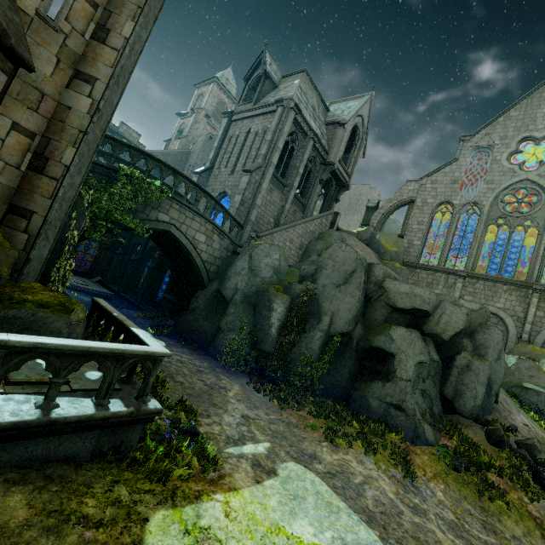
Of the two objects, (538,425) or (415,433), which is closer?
(415,433)

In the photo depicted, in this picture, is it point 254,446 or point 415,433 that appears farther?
point 415,433

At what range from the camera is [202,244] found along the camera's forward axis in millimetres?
14453

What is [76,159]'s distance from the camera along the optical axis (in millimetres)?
6590

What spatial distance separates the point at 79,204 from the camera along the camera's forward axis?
7738 mm

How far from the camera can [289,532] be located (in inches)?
185

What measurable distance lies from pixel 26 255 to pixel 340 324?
485 inches

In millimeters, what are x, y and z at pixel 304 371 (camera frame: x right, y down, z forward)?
(1571, 4881, 13406)

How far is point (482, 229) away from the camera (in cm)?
2464

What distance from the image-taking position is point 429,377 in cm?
1298

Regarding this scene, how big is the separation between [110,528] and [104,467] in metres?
1.03

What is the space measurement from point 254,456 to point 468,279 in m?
25.0

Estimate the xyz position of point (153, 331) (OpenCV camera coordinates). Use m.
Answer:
(-6.32, 3.15, 14.50)

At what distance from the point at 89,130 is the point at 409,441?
14.4m

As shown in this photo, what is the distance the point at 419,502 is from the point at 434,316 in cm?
830

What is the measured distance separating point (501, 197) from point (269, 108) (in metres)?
22.1

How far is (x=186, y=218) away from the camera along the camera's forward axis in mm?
13469

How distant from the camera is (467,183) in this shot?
26.5 m

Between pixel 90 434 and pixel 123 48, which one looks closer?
pixel 90 434

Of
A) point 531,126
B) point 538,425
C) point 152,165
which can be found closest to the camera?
point 152,165

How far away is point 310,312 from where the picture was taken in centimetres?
1476

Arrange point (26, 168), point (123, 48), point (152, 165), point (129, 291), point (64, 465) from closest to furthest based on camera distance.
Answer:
point (64, 465), point (26, 168), point (123, 48), point (152, 165), point (129, 291)

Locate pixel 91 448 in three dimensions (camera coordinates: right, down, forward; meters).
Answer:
(-2.80, 2.72, 4.21)
